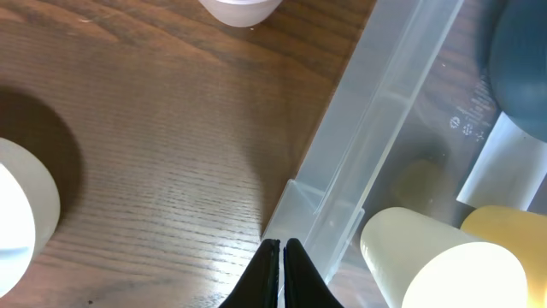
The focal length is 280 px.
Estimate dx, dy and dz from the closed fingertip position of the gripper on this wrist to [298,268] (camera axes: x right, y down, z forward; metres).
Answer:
(0.007, -0.005, -0.024)

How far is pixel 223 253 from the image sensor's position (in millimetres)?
231

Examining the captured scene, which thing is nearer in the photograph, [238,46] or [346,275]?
[238,46]

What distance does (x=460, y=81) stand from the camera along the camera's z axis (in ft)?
0.74

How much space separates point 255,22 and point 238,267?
0.633ft

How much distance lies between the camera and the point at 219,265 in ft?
0.76

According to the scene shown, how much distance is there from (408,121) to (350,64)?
6.7cm

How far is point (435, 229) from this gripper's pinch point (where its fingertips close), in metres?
0.12

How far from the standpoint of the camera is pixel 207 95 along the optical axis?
20.7 cm

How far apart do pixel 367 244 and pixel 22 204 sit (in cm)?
23.1

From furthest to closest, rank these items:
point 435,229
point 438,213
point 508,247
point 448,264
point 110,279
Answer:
point 438,213, point 110,279, point 508,247, point 435,229, point 448,264

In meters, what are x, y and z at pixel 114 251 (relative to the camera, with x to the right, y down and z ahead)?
(-0.129, 0.077, 0.221)

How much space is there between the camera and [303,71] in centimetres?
21.2

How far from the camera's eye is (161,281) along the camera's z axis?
229 mm

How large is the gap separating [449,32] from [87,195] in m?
0.31

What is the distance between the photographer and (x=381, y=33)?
213 mm

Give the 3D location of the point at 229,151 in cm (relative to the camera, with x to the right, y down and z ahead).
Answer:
(-3.6, -0.2, 21.7)

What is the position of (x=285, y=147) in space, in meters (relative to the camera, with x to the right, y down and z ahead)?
(0.008, -0.006, 0.221)

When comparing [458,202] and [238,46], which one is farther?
[458,202]

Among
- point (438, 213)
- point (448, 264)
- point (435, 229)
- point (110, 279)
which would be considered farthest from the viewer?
point (438, 213)

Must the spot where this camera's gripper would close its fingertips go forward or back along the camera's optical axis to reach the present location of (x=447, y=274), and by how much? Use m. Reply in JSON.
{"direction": "forward", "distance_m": 0.053}

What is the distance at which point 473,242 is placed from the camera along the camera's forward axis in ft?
0.48

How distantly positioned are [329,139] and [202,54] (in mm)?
116

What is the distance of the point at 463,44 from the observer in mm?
220

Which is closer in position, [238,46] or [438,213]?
[238,46]

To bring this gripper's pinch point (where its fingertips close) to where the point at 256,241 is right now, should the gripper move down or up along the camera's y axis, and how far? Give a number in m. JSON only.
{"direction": "down", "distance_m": 0.039}

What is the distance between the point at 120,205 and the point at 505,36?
12.33 inches
